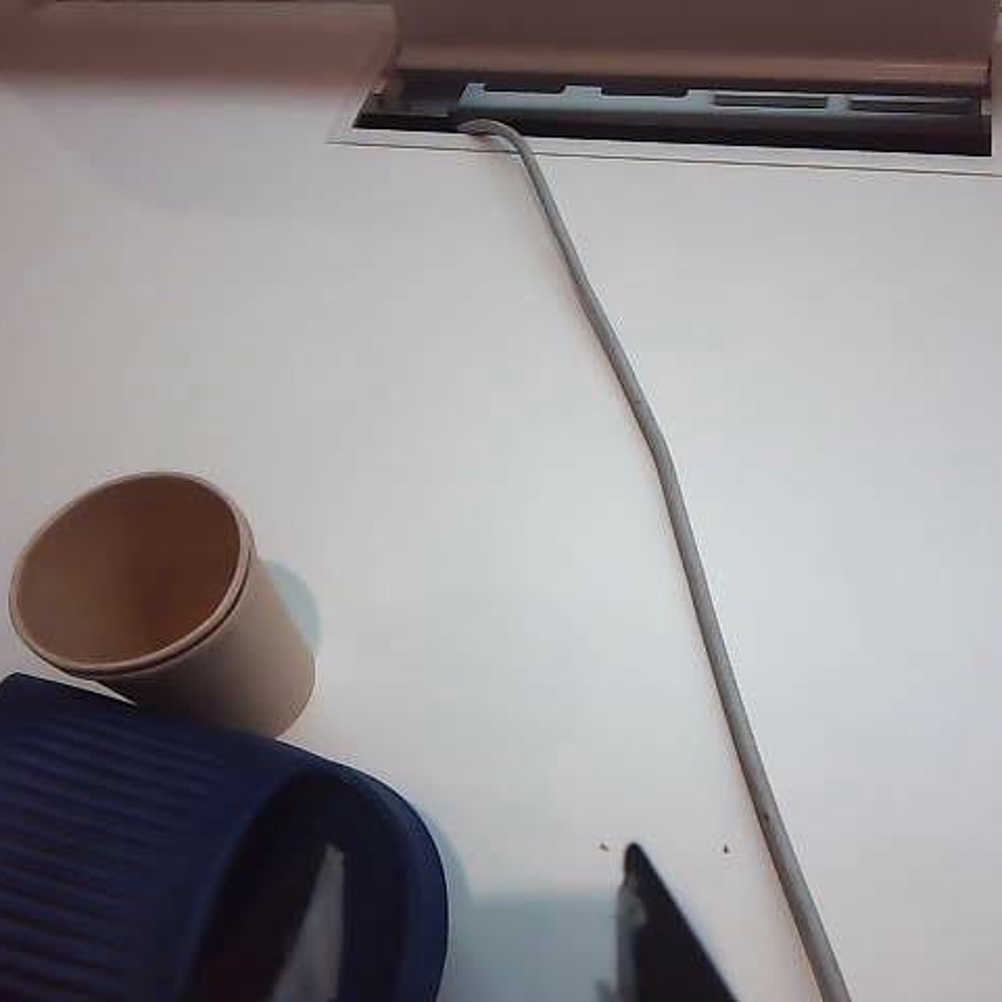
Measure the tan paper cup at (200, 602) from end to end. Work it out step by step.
Physical size: about 10.3 cm
Edge pixels: (32, 536), (308, 645)
Apparent size = sqrt((308 - 32)^2 + (645 - 536)^2) = 297 px
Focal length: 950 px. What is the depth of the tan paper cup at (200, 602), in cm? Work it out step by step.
Depth = focal length * physical size / apparent size = 950 * 10.3 / 297 = 32.9 cm
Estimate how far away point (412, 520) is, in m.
0.42
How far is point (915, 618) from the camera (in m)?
0.37
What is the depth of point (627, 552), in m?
0.40
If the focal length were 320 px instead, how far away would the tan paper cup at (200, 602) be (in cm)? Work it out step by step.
Depth = focal length * physical size / apparent size = 320 * 10.3 / 297 = 11.1 cm
